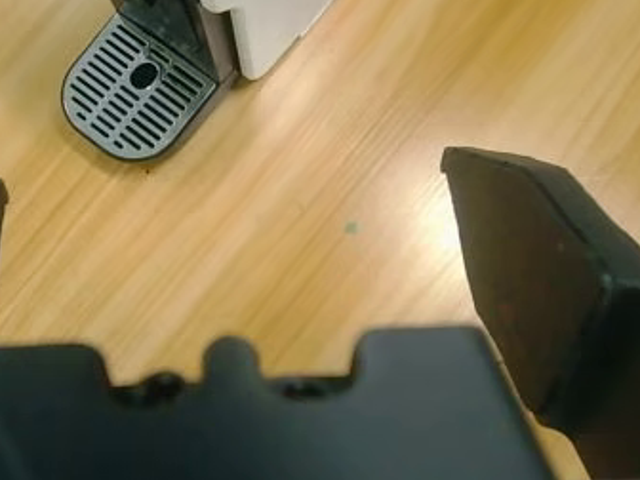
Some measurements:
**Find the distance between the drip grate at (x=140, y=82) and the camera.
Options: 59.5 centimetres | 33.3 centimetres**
33.3 centimetres

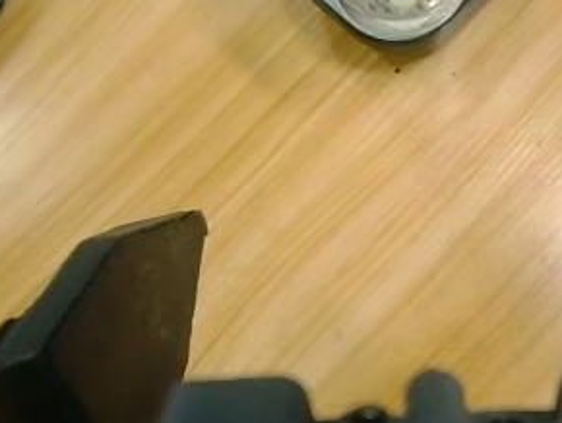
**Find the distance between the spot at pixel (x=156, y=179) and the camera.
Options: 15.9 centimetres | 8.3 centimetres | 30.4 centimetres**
30.4 centimetres

